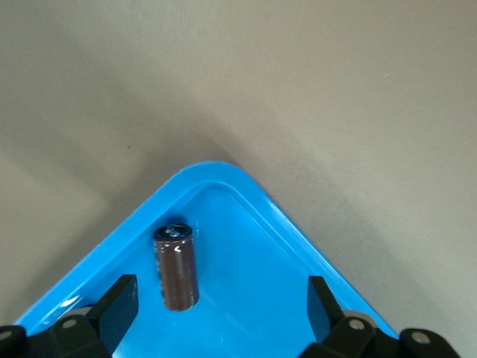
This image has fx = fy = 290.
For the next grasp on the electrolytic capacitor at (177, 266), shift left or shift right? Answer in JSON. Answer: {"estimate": "left"}
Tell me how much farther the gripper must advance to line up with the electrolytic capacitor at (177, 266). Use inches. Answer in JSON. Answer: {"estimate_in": 1.5}
